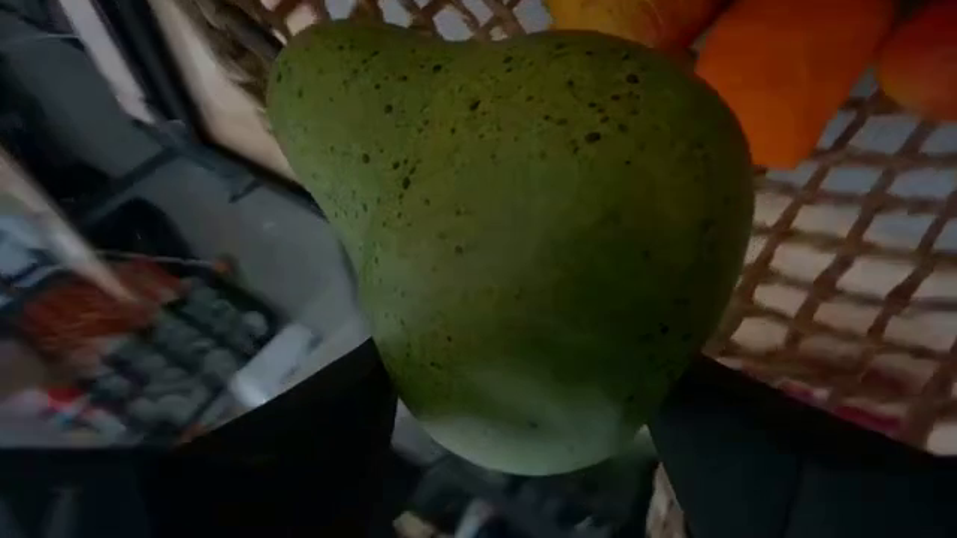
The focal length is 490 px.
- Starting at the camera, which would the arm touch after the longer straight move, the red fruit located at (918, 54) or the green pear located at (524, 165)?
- The red fruit
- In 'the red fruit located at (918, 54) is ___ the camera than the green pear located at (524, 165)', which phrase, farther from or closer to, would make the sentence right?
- Farther from
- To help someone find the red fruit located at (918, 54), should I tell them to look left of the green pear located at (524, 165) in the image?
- No
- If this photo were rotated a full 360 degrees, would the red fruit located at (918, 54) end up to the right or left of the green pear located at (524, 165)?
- Right
